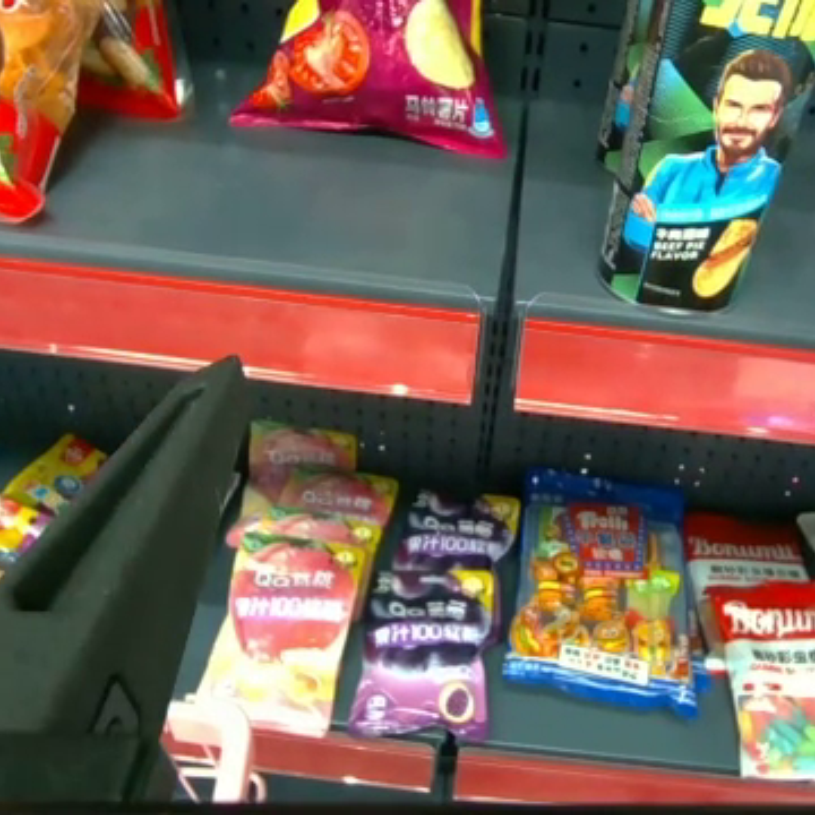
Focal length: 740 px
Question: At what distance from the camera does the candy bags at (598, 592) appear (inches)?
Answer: 26.0in

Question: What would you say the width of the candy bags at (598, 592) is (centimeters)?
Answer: 15.7cm

